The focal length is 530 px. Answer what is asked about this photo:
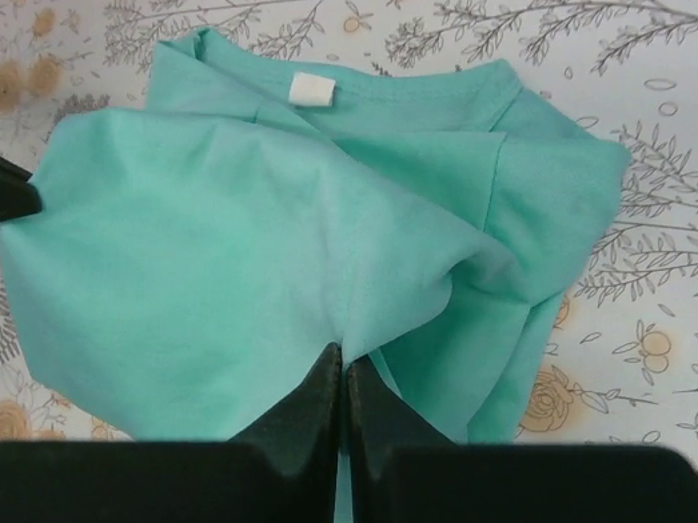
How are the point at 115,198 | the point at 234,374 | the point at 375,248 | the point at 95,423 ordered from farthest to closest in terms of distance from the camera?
1. the point at 95,423
2. the point at 115,198
3. the point at 234,374
4. the point at 375,248

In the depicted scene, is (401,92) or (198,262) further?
(401,92)

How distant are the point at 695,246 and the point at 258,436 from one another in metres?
0.20

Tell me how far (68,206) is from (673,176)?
0.843 ft

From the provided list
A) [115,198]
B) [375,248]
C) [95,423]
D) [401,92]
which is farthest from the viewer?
[95,423]

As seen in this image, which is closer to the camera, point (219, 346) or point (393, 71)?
point (219, 346)

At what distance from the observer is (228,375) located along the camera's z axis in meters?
0.20

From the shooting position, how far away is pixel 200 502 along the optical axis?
0.03 metres

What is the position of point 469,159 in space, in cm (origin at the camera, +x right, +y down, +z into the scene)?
(5.1, -4.3, 22.3)

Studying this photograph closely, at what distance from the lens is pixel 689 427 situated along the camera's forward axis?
0.20 meters

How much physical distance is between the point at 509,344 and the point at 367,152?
10.8 cm

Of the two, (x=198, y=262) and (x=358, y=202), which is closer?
(x=358, y=202)

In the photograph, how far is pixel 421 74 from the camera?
260mm

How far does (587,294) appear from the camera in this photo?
220mm

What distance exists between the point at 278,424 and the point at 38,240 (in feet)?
0.62

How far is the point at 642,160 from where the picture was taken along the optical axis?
0.22m

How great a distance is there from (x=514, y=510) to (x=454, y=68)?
25.1 centimetres

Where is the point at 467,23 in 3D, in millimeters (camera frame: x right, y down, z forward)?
(57, -113, 254)

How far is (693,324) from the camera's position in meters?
0.20

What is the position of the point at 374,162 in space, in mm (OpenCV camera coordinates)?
(12, -46, 247)

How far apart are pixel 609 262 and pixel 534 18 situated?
0.12 meters

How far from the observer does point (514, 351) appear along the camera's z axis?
0.712 ft

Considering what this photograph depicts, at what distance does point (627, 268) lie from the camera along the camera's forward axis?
216 millimetres
